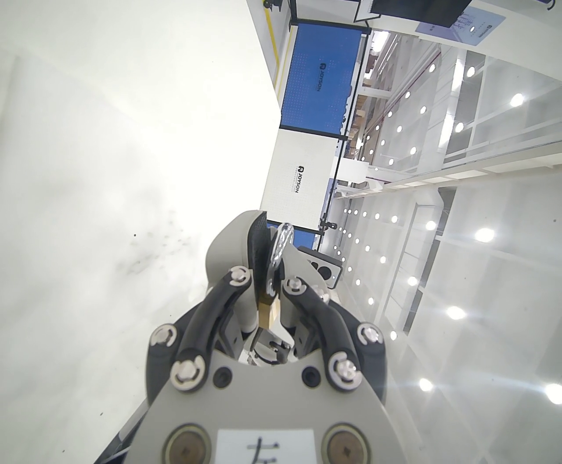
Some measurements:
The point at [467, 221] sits 14 feet from the camera.
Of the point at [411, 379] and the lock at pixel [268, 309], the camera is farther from the point at [411, 379].
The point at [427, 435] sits 13 feet from the camera.
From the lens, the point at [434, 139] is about 16 feet away.
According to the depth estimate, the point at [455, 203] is 14 feet from the camera.
